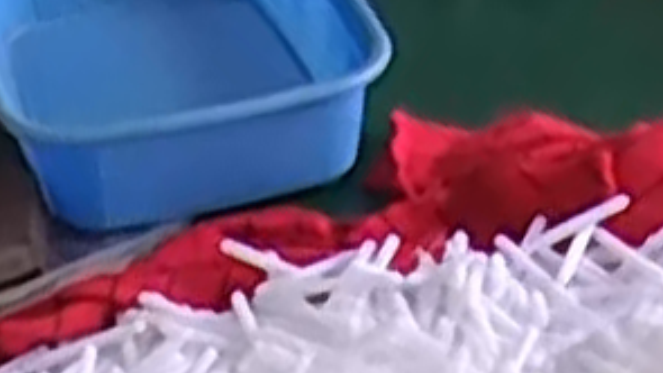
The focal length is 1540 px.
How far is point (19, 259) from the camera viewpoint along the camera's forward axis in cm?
71.9

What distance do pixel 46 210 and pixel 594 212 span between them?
0.896 feet

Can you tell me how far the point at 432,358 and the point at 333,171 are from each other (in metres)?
0.204

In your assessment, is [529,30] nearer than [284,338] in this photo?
No

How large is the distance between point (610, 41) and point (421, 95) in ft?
0.613

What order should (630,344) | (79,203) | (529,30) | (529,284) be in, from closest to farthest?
(630,344) < (529,284) < (79,203) < (529,30)

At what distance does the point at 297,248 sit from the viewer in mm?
732

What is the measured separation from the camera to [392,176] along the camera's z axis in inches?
30.83

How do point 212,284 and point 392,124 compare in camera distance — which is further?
point 392,124

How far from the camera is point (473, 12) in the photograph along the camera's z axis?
44.20 inches

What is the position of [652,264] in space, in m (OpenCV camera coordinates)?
(0.144, 0.035, 0.701)

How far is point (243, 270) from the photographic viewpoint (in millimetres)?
712

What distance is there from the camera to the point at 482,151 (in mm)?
779

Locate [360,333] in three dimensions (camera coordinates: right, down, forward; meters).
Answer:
(0.012, 0.062, 0.650)

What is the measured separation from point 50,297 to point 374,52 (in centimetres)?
21.5

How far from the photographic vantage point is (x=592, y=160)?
74.0 centimetres

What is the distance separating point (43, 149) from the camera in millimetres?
766

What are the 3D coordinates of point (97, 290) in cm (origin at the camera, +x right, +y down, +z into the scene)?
(-10.5, 4.7, 68.7)

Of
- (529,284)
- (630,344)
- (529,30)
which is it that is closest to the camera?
(630,344)

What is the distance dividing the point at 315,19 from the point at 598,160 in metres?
0.200

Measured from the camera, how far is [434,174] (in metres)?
0.782

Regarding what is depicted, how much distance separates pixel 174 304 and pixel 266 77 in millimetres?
257

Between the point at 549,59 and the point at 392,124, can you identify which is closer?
the point at 392,124
